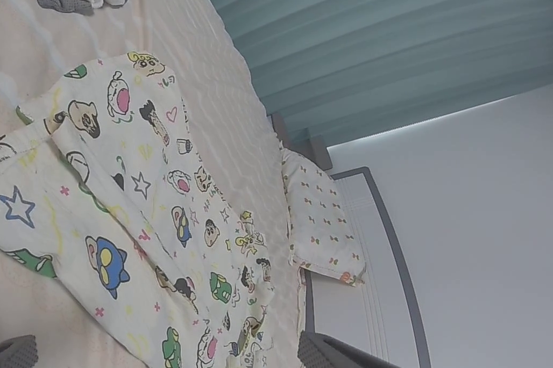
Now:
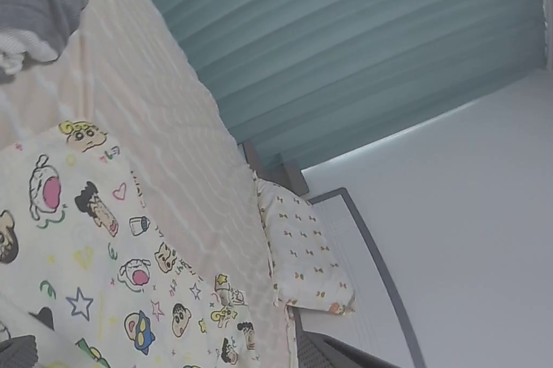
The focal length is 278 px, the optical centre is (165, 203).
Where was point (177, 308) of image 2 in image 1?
[209, 223]
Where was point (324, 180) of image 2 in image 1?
[348, 158]
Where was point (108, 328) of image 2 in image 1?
[159, 211]
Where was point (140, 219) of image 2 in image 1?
[185, 141]
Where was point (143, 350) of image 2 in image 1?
[183, 242]
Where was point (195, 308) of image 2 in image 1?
[223, 228]
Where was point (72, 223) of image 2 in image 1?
[138, 125]
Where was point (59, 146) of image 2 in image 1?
[129, 68]
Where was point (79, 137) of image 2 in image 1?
[143, 65]
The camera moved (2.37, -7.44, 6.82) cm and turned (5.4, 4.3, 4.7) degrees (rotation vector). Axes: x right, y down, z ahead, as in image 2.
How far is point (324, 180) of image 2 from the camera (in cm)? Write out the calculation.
Same point in image 1: (348, 158)
Lens distortion: too large to triangulate
Estimated depth ~ 159.0 cm
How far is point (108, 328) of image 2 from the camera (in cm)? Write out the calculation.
Same point in image 1: (159, 211)
Lens distortion: too large to triangulate
Estimated depth ~ 23.9 cm
